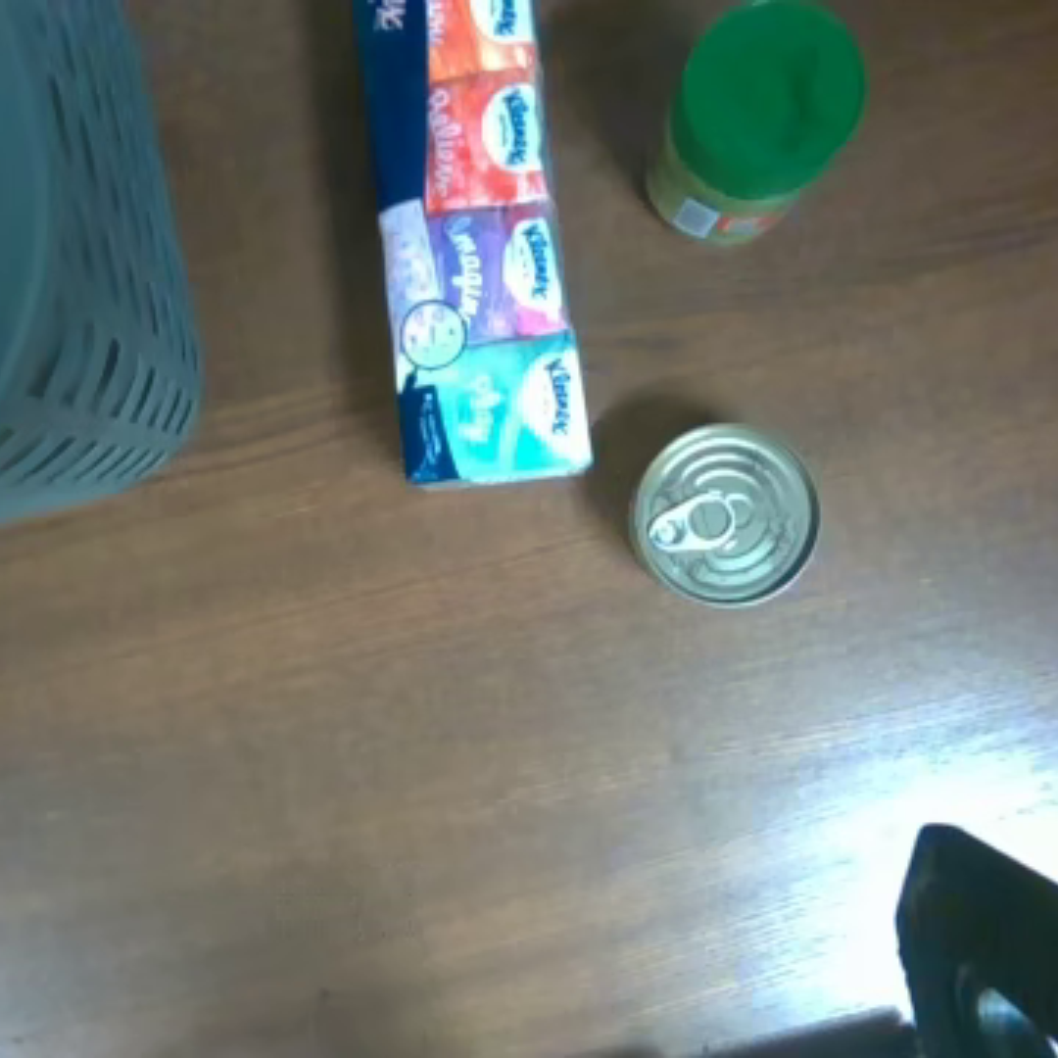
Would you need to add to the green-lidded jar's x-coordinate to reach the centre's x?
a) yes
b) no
b

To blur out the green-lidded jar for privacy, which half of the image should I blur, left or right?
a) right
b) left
a

